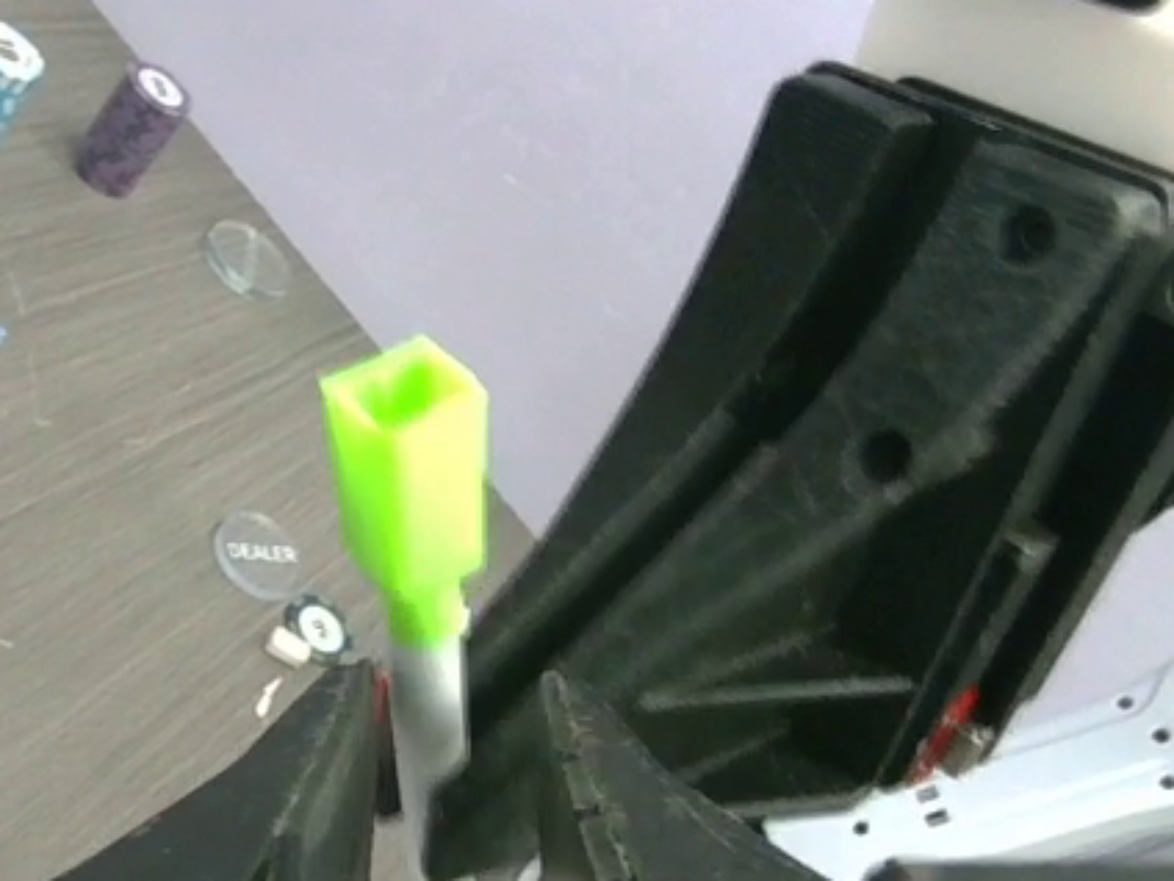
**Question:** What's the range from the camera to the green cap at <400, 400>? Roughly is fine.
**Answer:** 0.12 meters.

